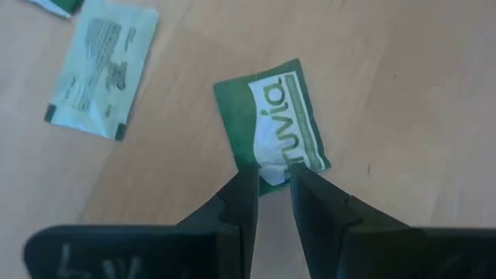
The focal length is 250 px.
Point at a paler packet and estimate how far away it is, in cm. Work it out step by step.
Position in the image: (101, 70)
Endpoints: (67, 55), (141, 78)
Span in pixels = √((141 − 67)² + (78 − 55)²) = 77 px
Real span ≈ 3.3 cm
Depth = focal length × real span / span in pixels = 250 × 3.3 / 77 = 10.7 cm
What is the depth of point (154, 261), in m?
0.04
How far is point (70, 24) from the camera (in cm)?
10.9
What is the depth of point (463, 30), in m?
0.12
